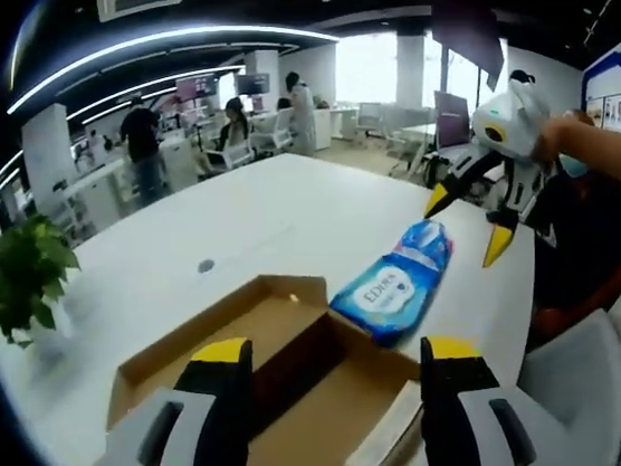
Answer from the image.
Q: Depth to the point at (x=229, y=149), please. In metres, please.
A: 2.38
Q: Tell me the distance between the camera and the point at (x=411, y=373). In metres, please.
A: 0.20
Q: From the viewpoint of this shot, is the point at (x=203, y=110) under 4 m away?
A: Yes
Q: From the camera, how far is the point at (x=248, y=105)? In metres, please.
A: 3.31
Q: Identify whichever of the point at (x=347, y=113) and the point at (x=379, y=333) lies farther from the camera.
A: point at (x=347, y=113)
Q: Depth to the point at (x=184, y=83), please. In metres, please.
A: 2.34
